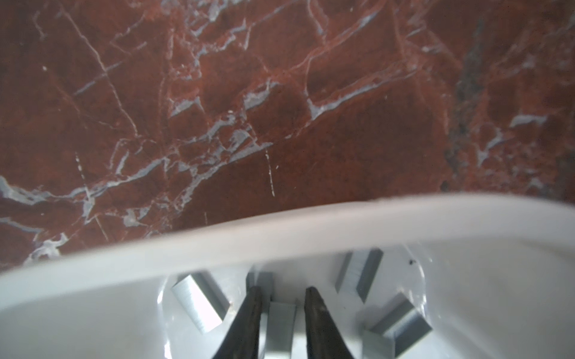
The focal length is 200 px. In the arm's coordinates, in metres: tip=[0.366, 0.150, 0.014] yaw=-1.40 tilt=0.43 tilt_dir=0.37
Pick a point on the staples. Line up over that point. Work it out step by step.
Staples: at (199, 306)
Going straight down, the gripper lands at: (278, 293)
Offset right in the picture ≈ -0.036 m
Offset up in the picture ≈ -0.005 m
Picture right, in the arm's axes = (cos(yaw), sin(yaw)) = (cos(-1.40), sin(-1.40)) = (0.170, -0.985)
Picture up, in the arm's axes = (-sin(yaw), cos(yaw)) = (0.985, 0.170)
Move = offset right * picture right + offset up * picture up = -0.036 * (0.170, -0.985) + (-0.005) * (0.985, 0.170) = (-0.011, 0.035) m
Target = tip + move = (0.366, 0.150) + (-0.011, 0.035) = (0.355, 0.185) m
Distance to move = sqrt((-0.011)^2 + 0.035^2) = 0.037 m
Lined up before moving (within 0.02 m)? 0.037 >= 0.02, so no
